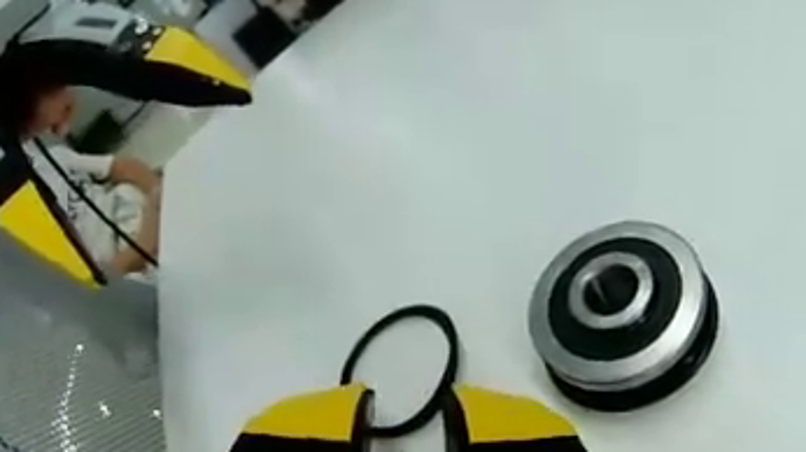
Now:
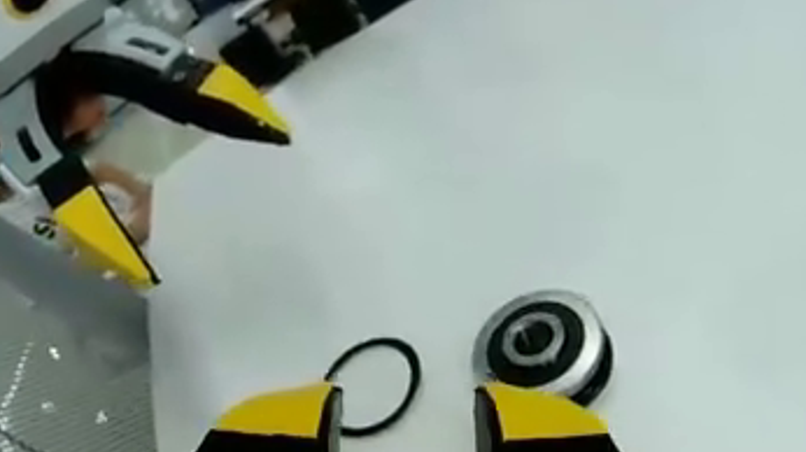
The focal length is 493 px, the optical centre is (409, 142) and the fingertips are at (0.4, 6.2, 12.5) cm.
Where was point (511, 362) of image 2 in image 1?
[582, 324]
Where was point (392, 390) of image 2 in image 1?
[429, 374]
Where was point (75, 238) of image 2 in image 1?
[11, 238]
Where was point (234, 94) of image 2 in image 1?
[183, 56]
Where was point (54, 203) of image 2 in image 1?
out of view
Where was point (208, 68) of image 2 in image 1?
[158, 33]
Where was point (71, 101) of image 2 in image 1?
[32, 98]
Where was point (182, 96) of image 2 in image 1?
[134, 68]
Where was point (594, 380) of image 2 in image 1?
[698, 342]
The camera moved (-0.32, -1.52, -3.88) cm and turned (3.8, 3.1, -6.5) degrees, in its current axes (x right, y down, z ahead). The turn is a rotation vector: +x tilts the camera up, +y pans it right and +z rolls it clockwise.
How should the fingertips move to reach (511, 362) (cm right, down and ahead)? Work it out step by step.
In image 1: (582, 324)
Lens distortion: too large to triangulate
Depth by eye ≈ 13.6 cm
Right of the camera ≈ 3.1 cm
Down from the camera ≈ 6.6 cm
Offset = (right, down, depth) − fingertips = (3.1, 6.6, 13.6) − (0.4, 6.2, 12.5) = (2.7, 0.4, 1.1) cm
Would the fingertips close on that exact spot? maybe
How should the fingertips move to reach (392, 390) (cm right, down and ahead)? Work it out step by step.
In image 1: (429, 374)
Lens distortion: too large to triangulate
Depth by eye ≈ 16.8 cm
Right of the camera ≈ -0.6 cm
Down from the camera ≈ 9.3 cm
Offset = (right, down, depth) − fingertips = (-0.6, 9.3, 16.8) − (0.4, 6.2, 12.5) = (-1.0, 3.1, 4.3) cm
Would the fingertips close on that exact spot? no
